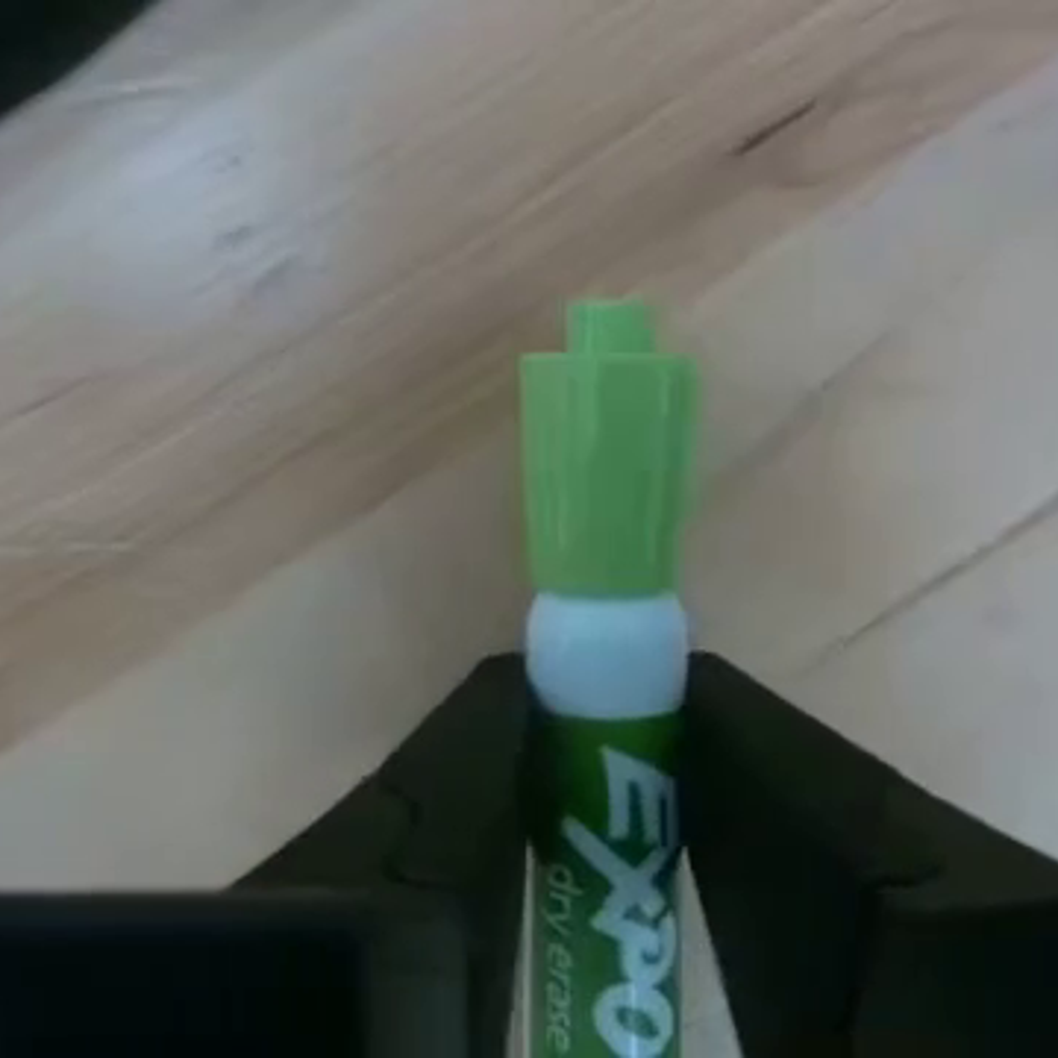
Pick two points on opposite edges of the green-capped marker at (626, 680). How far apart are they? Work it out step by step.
Real span ≈ 1.4 cm
Edges: (530, 680), (683, 680)
Apparent span = 683 - 530 = 153 px
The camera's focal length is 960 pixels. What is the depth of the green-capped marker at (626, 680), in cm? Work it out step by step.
Depth = focal length × real span / apparent span = 960 × 1.4 / 153 = 8.8 cm
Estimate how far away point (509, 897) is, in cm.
7.8
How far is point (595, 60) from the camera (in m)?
0.082
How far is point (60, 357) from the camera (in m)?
0.083
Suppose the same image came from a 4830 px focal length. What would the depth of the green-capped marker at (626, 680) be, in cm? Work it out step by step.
Depth = focal length × real span / apparent span = 4830 × 1.4 / 153 = 44.2 cm
